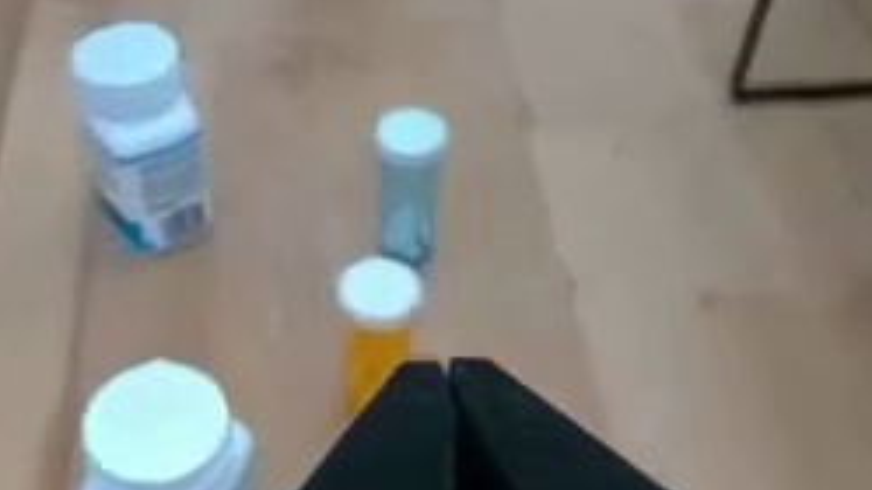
What is the depth value of the small orange bottle?
[1] 14.3 inches
[2] 9.0 inches
1

Is the cap near (127, 68) small enough across to fit a 2 inches opening?
[1] No
[2] Yes
2

Depth of the cap near (127, 68) from the viewer?
[1] 16.3 inches
[2] 7.9 inches
[3] 33.8 inches
[4] 3.8 inches
1

